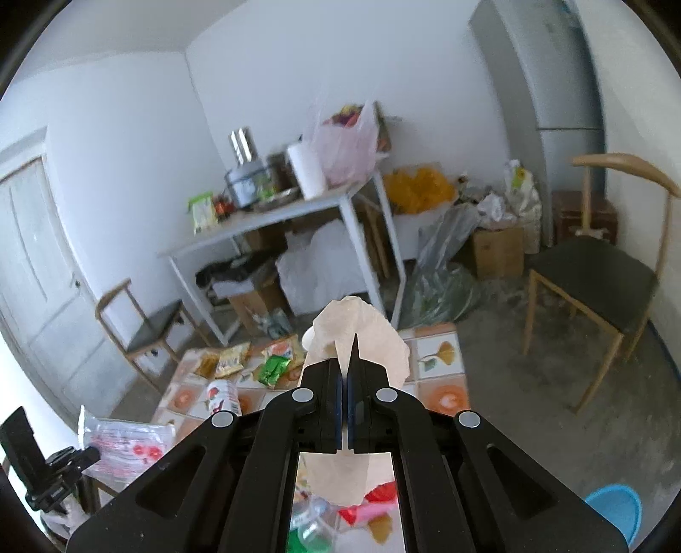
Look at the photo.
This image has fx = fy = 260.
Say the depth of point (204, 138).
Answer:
Its depth is about 202 centimeters.
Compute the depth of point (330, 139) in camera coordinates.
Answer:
About 74 centimeters.
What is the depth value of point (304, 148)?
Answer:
70 centimeters, roughly.
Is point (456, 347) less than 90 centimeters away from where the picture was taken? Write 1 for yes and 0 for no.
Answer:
1
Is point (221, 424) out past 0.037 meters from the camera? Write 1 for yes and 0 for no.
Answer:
1
